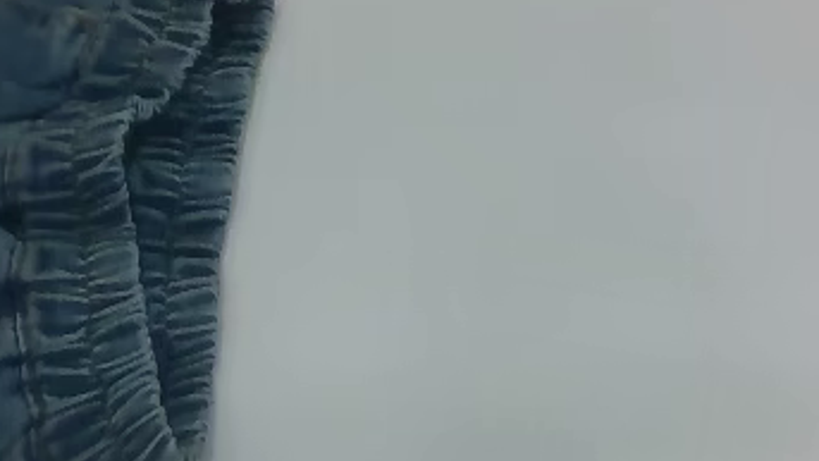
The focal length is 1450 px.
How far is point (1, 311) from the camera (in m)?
0.481
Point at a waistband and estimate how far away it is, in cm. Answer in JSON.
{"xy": [139, 232], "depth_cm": 50.1}
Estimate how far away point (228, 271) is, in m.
0.493
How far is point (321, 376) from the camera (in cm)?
46.9
